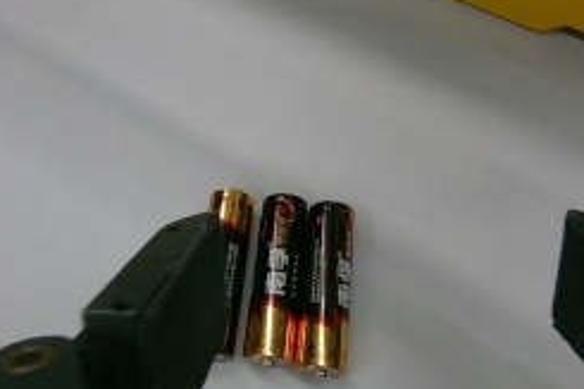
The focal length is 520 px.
Operator: If the picture loses rows of pixels from its top, does the black-and-gold AA battery @ (320, 337) outlast the black-and-copper cylindrical battery @ (282, 242)?
a. no b. yes
Robot: b. yes
Operator: A curtain is raised over the photo from its bottom edge. Which of the black-and-copper cylindrical battery @ (282, 242) or the black-and-gold AA battery @ (320, 337) gets covered first?
a. the black-and-gold AA battery b. the black-and-copper cylindrical battery
Robot: a. the black-and-gold AA battery
